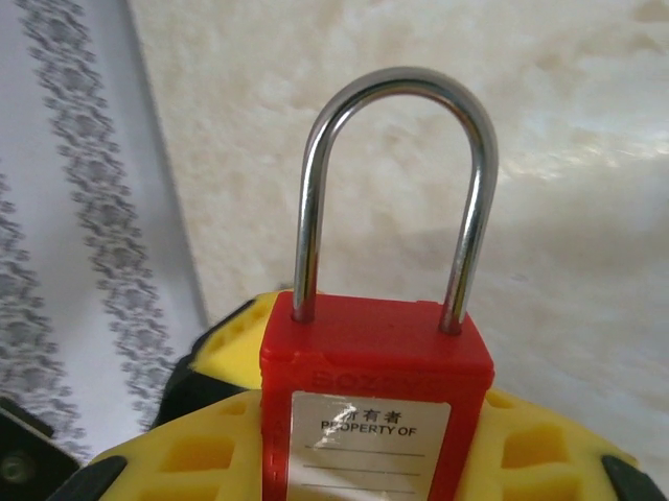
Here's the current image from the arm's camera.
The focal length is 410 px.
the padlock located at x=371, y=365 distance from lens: 7 centimeters.
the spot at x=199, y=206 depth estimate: 49 centimeters.
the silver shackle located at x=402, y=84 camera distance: 6 centimeters.
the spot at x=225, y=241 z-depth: 46 centimeters.
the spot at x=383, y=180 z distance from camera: 27 centimeters.
